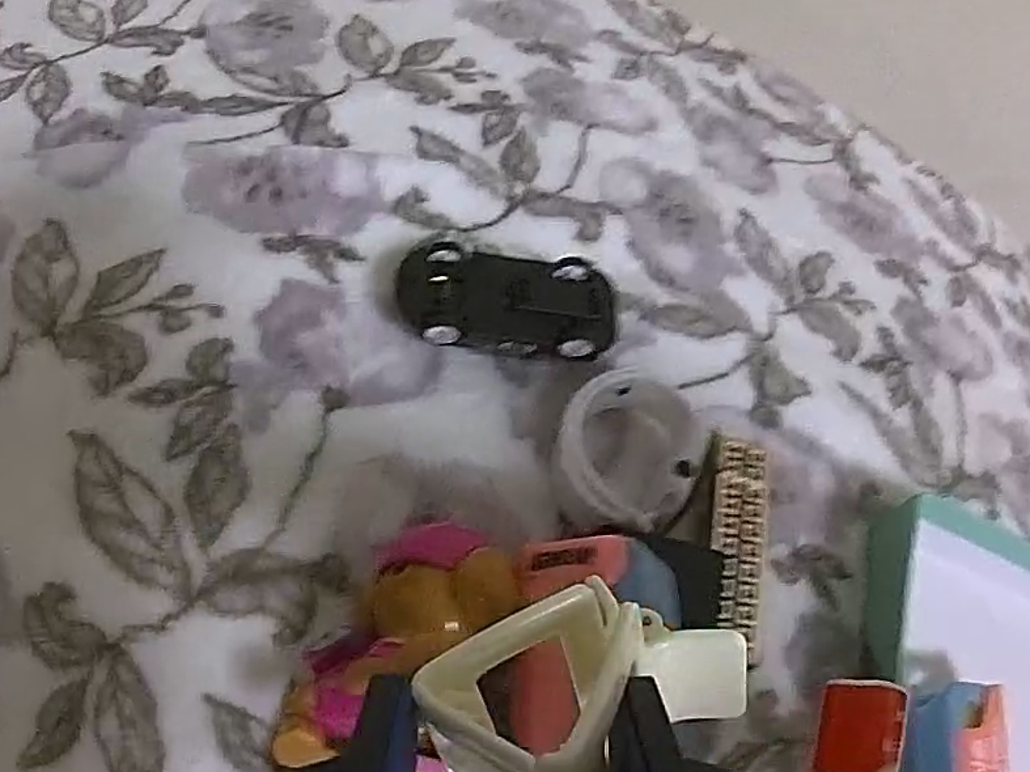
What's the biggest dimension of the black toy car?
About 73mm
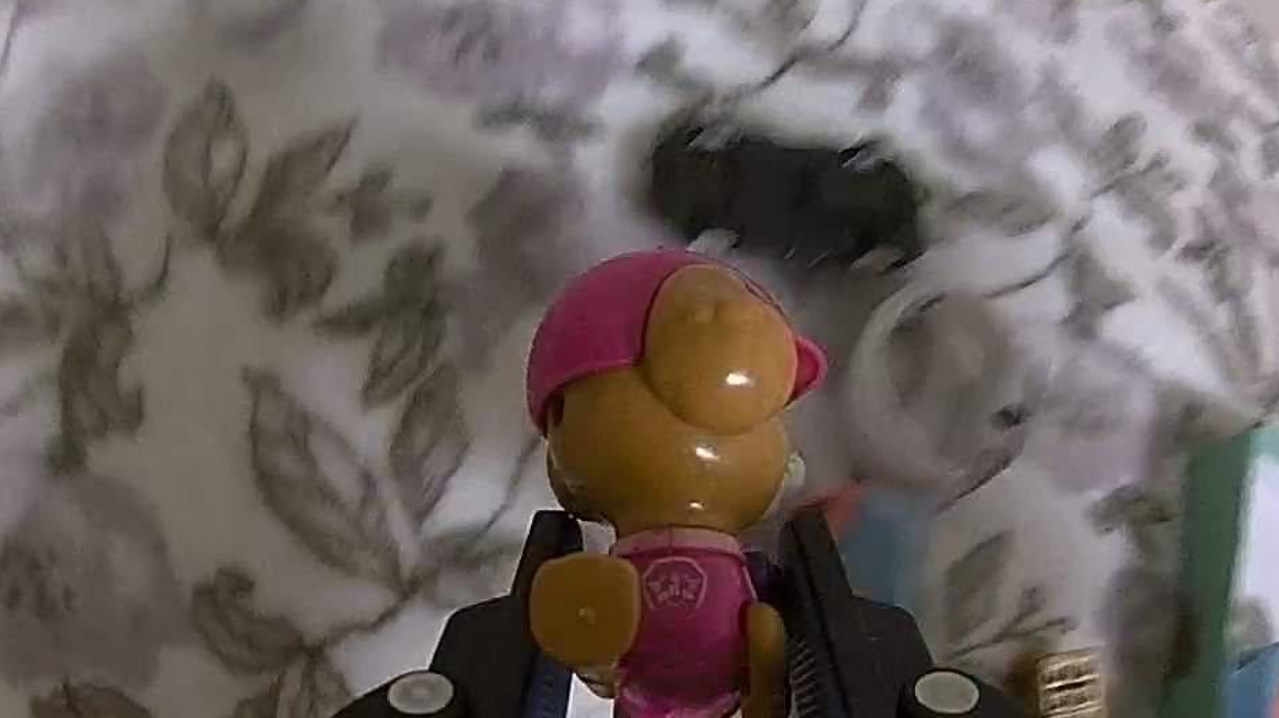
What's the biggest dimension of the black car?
About 73mm
